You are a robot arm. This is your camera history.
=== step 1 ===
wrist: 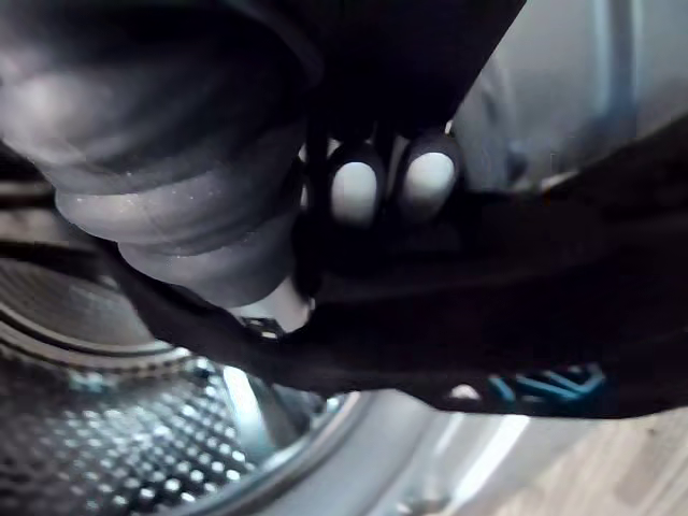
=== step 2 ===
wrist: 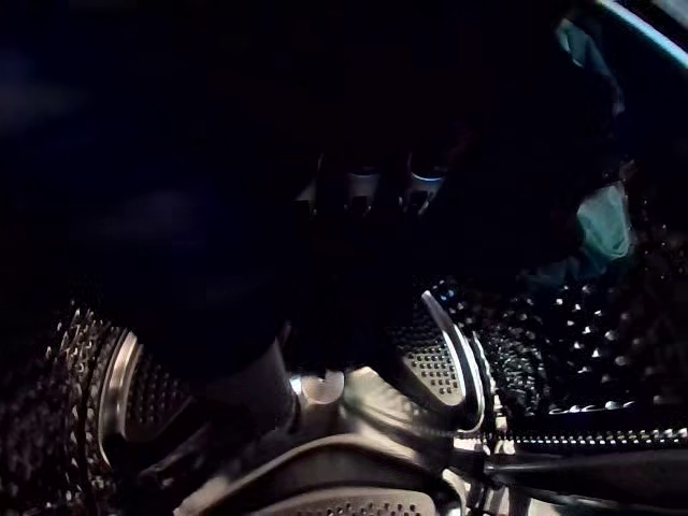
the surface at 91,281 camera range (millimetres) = 52
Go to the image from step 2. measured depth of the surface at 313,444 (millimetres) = 416
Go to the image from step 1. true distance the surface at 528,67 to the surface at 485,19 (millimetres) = 80
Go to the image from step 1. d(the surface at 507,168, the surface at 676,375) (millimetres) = 104
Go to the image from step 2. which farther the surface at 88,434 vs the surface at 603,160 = surface at 88,434
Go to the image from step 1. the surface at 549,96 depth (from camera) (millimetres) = 140
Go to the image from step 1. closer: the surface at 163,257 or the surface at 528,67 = surface at 163,257
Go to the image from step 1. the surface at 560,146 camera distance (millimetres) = 148
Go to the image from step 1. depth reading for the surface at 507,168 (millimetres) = 158
